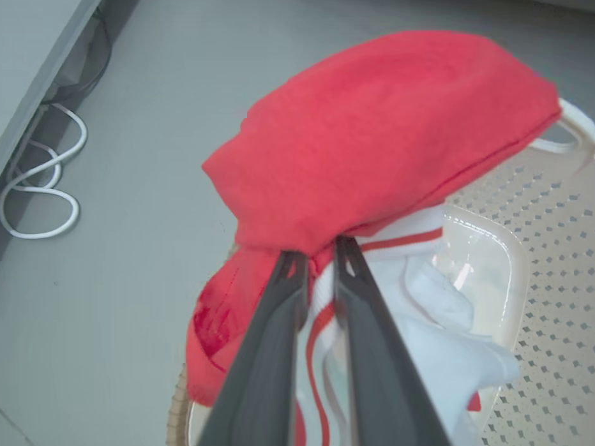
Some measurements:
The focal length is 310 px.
(1) At what distance from the camera does point (x=140, y=196) appear?
Solution: 42.7 cm
(2) Does the red garment at (x=380, y=135) lie beyond 10 cm of the camera?
Solution: No
(3) How far does the camera sit from point (x=375, y=347)?
Solution: 6.2 cm
(4) Is point (x=242, y=74) nearer to the point the photo was taken from than point (x=467, y=144)?
Solution: No
(5) Check: point (x=433, y=124) nearer than 10 cm to camera?
Solution: Yes
